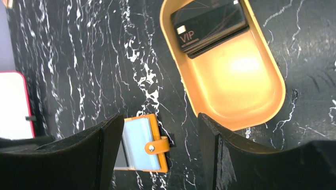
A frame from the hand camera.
The dark credit cards near (209, 24) sits 14 cm from the gripper's fingertips.
In the gripper's forward direction, the gap from the tips to the tray near (253, 99) measures 5 cm.
Laterally, the tray near (253, 99) lies away from the gripper tips by 12 cm to the right.
